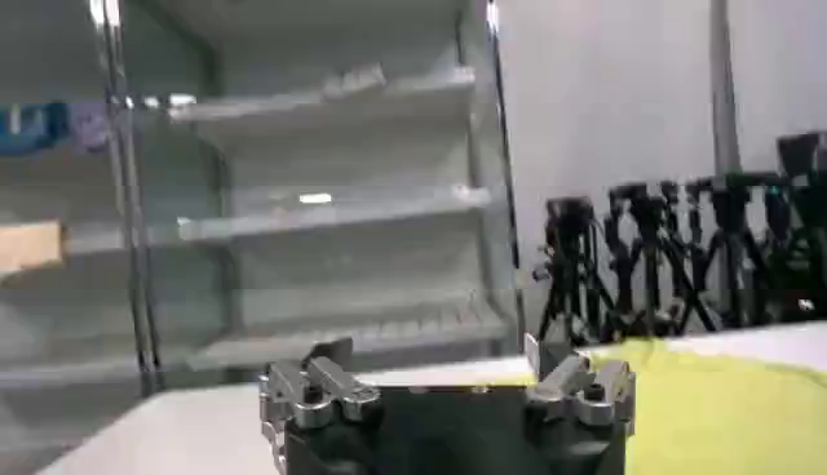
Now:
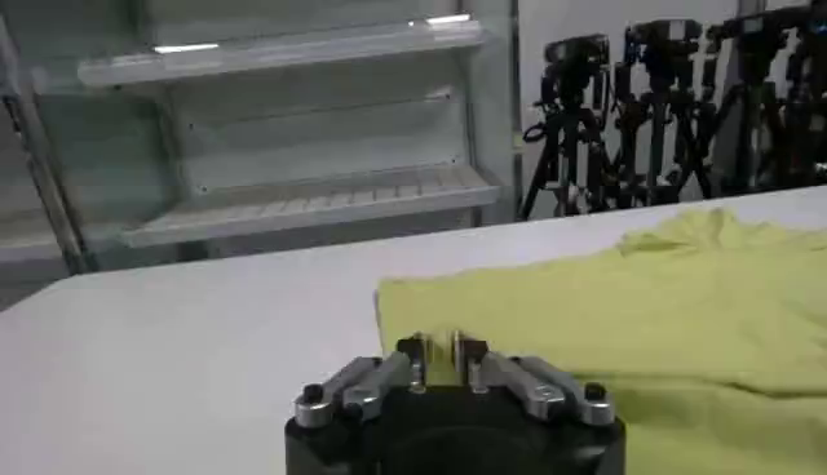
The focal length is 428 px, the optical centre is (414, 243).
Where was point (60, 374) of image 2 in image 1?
[167, 458]
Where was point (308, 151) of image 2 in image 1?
[345, 287]
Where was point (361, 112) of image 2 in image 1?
[391, 255]
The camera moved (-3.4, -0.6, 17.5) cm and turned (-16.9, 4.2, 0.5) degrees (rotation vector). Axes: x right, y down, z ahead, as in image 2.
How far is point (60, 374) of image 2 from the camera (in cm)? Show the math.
Match in image 1: (167, 458)
Lens distortion: small
With the camera's turn undone = (167, 458) rotated by (16.9, -4.2, -0.5) degrees = (151, 324)
Shift in x = 151 - 60 = 91 px
Pixels from centre = 151 - 414 = -263 px
Depth = (focal length * move right - pixels from centre * move ahead) / shift = (428 * (-3.4) - (-263) * 17.5) / 91 = (-1455.2 - (-4602.5)) / 91 = 3147.3 / 91 = 34.6 cm
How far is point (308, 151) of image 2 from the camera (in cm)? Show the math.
Match in image 1: (345, 287)
Lens distortion: small
With the camera's turn undone = (345, 287) rotated by (16.9, -4.2, -0.5) degrees = (311, 160)
Shift in y = 160 - 151 = 9 px, too small to triangulate
Estimated depth ~ 131.4 cm
